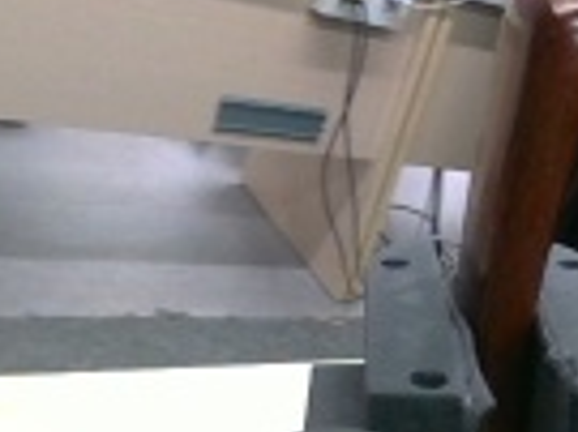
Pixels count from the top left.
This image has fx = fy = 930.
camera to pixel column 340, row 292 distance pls 1.93 m
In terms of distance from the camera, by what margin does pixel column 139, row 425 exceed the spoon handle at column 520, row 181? 0.39 m
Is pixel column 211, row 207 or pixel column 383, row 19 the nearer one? pixel column 383, row 19
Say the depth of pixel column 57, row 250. 1.82 m
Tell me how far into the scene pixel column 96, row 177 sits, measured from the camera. 2.15 m
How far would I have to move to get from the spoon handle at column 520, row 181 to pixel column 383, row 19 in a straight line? 1.62 m
